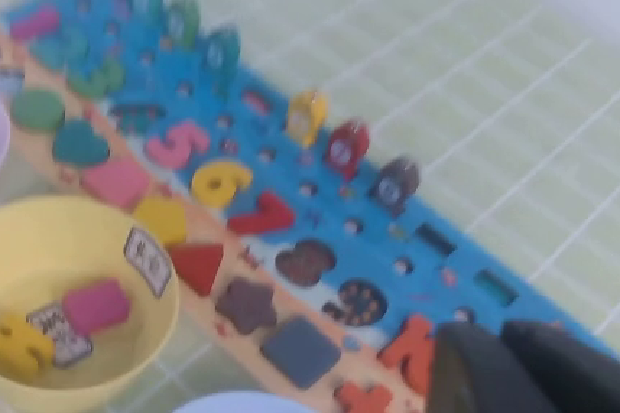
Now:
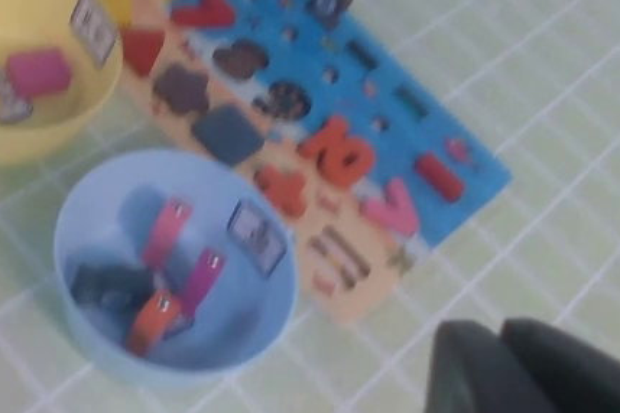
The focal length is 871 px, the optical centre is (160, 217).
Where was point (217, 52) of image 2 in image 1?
[279, 257]
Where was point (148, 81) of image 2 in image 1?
[209, 299]
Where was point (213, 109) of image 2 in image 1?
[281, 322]
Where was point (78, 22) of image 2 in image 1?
[132, 252]
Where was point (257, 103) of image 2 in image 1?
[328, 308]
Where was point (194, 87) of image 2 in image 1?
[259, 301]
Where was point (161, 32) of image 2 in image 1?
[218, 245]
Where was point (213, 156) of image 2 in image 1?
[286, 379]
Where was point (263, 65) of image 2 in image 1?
[330, 265]
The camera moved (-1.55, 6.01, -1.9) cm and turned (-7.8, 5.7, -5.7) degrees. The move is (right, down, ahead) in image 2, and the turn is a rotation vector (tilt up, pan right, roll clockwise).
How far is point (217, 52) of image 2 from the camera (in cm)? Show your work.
In image 1: (279, 257)
Lens distortion: small
Corrected for the turn = (279, 257) rotated by (7.8, -5.7, 5.7) degrees = (193, 146)
Disparity in y = 146 - 52 = 94 px
Pixels from centre = 146 - 217 = -71 px
Depth = (focal length * move down - pixels from centre * move ahead) / disparity = (871 * 6.01 - (-71) * (-1.9)) / 94 = (5234.71 - 134.9) / 94 = 5099.81 / 94 = 54.3 cm
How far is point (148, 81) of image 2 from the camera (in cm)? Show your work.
In image 1: (209, 299)
Lens distortion: small
Corrected for the turn = (209, 299) rotated by (7.8, -5.7, 5.7) degrees = (120, 180)
Disparity in y = 180 - 81 = 99 px
Pixels from centre = 180 - 217 = -37 px
Depth = (focal length * move down - pixels from centre * move ahead) / disparity = (871 * 6.01 - (-37) * (-1.9)) / 99 = (5234.71 - 70.3) / 99 = 5164.41 / 99 = 52.2 cm
